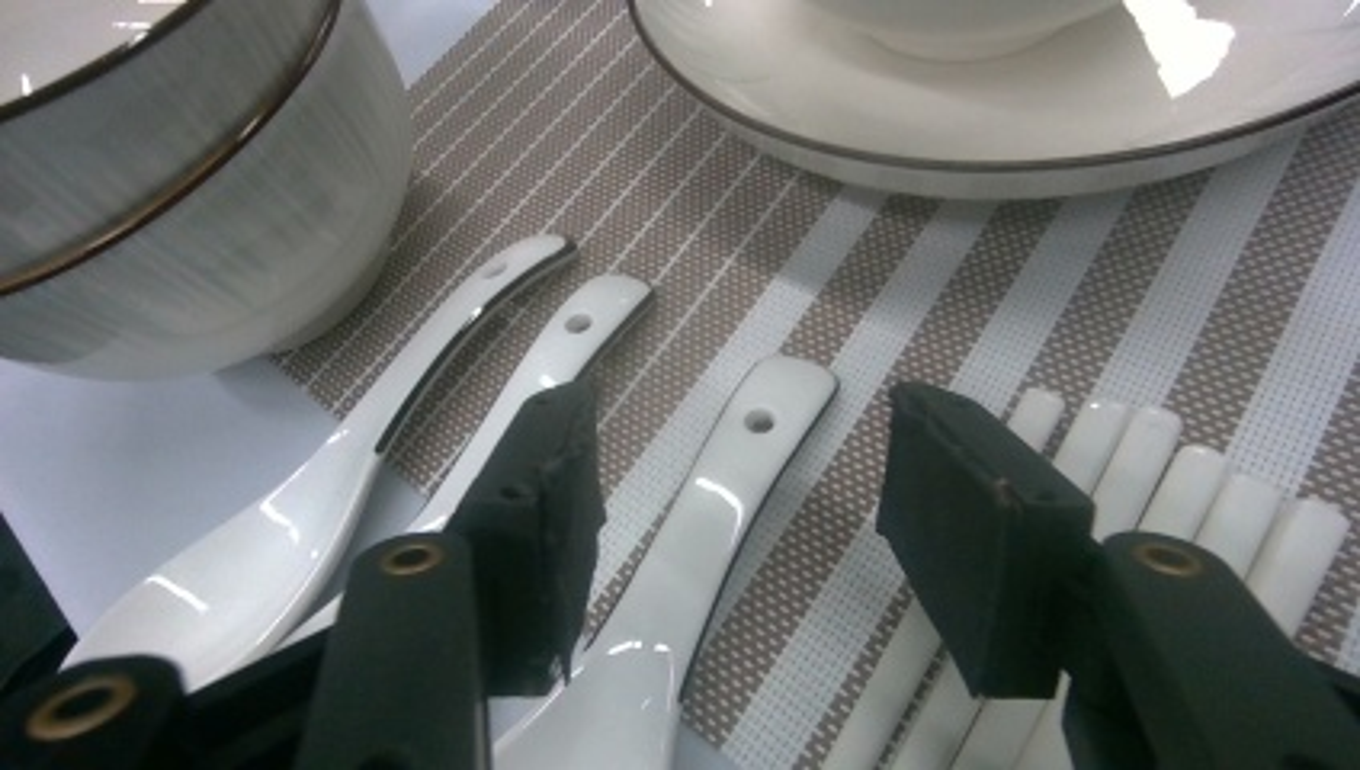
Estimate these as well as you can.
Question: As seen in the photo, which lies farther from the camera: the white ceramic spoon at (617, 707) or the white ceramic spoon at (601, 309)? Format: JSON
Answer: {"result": "white ceramic spoon at (601, 309)"}

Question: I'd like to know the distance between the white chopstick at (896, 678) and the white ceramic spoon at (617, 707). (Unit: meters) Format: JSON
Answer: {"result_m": 0.047}

